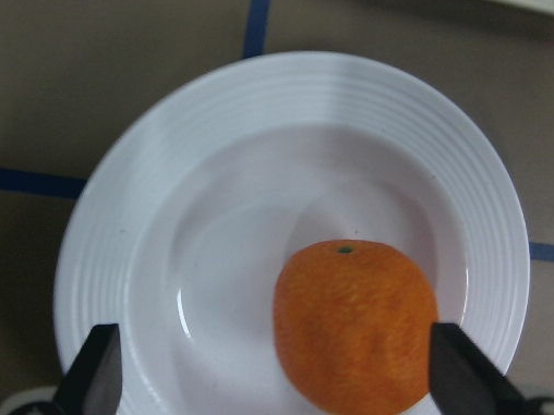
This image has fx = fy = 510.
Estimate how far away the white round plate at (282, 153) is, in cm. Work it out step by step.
Actual size ≈ 21.0 cm
Edge pixels: (65, 233), (526, 233)
Apparent size = 526 - 65 = 461 px
Depth = focal length × actual size / apparent size = 510 × 21.0 / 461 = 23.2 cm
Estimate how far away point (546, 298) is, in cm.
28.7
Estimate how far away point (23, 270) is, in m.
0.236
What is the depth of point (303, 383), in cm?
20.9
